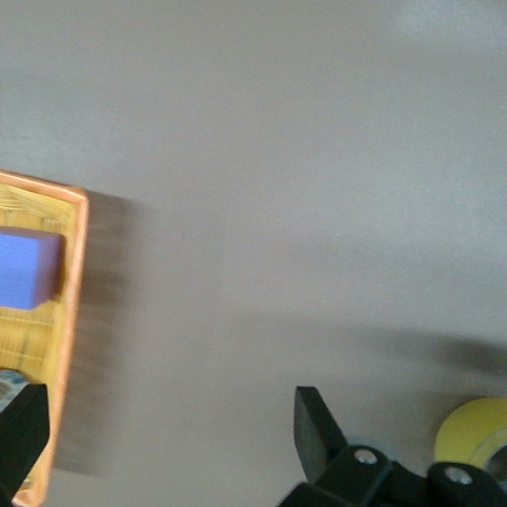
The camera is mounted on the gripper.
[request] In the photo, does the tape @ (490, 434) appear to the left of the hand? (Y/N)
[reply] N
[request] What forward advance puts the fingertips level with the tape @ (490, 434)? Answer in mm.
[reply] approx. 195 millimeters
